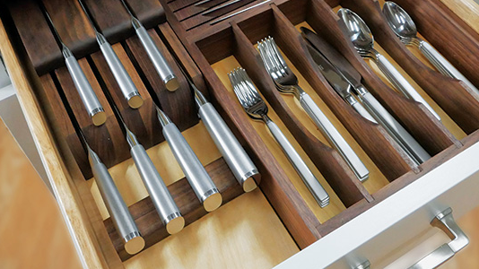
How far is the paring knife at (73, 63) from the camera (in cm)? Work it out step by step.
Opposite edges: (44, 9), (100, 126)
True size across the view ≈ 17.3 cm
Apparent size = √((100 − 44)² + (126 − 9)²) = 130 px
Focal length ≈ 490 px
Depth = focal length × true size ÷ apparent size = 490 × 17.3 ÷ 130 = 65.2 cm
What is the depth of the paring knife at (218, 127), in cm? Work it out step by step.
Opposite edges: (185, 76), (257, 184)
True size across the view ≈ 17.0 cm
Apparent size = √((257 − 185)² + (184 − 76)²) = 130 px
Depth = focal length × true size ÷ apparent size = 490 × 17.0 ÷ 130 = 64.1 cm
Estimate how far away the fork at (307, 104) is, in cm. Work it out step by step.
Opposite edges: (259, 41), (360, 180)
True size across the view ≈ 25.4 cm
Apparent size = √((360 − 259)² + (180 − 41)²) = 172 px
Depth = focal length × true size ÷ apparent size = 490 × 25.4 ÷ 172 = 72.4 cm
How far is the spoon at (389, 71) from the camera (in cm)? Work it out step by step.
Opposite edges: (350, 10), (437, 119)
True size across the view ≈ 21.9 cm
Apparent size = √((437 − 350)² + (119 − 10)²) = 139 px
Depth = focal length × true size ÷ apparent size = 490 × 21.9 ÷ 139 = 77.2 cm
